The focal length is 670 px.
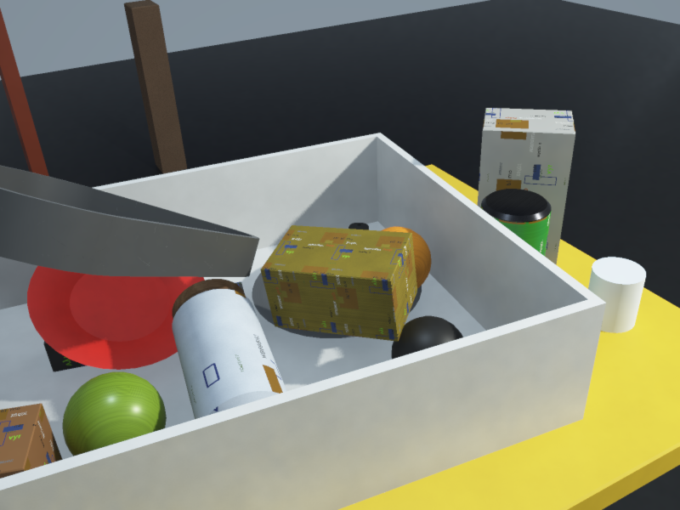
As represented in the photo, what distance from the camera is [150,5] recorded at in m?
2.649

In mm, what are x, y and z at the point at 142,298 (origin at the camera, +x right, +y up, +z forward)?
(-191, -42, 651)

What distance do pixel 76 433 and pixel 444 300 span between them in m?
0.387

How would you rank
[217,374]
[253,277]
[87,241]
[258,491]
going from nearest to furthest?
[87,241] → [258,491] → [217,374] → [253,277]

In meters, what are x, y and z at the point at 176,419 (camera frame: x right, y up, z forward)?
(-0.142, -0.143, 0.583)

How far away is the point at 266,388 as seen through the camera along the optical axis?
0.503 m

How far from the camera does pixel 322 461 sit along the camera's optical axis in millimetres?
468

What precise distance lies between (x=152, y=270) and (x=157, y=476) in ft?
0.423

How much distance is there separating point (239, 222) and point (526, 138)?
34.0 centimetres

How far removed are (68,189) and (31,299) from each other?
13.0 cm

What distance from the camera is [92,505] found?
408 mm

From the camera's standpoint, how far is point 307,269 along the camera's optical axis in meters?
0.569

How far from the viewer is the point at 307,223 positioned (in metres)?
0.836

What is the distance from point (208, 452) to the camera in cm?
42.4

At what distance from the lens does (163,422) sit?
52.8 centimetres

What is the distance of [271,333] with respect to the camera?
681 millimetres

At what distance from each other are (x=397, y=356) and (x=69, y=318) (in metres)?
0.300

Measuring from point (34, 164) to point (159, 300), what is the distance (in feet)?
4.938

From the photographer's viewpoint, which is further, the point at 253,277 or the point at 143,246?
the point at 253,277

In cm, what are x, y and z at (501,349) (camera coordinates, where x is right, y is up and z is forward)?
(11.7, -6.8, 48.5)

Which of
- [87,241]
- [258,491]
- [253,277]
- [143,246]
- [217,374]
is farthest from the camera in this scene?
[253,277]

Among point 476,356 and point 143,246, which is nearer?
point 143,246
